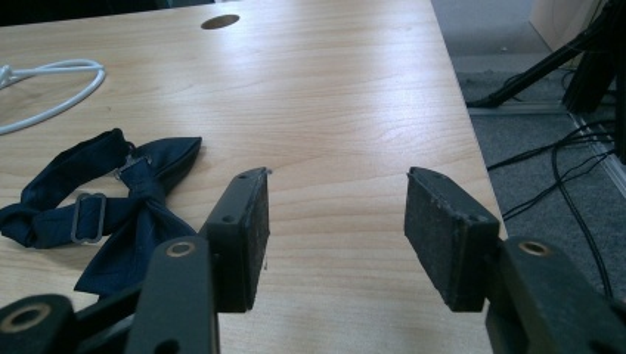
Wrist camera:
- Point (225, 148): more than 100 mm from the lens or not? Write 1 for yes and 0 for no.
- 1
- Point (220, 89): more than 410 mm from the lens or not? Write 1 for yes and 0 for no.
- 0
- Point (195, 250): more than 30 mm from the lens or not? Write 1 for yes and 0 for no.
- 1
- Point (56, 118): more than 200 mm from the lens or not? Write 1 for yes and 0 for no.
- 1
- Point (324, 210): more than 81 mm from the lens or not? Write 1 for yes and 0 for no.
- 1
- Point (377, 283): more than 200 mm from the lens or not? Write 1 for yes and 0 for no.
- 0
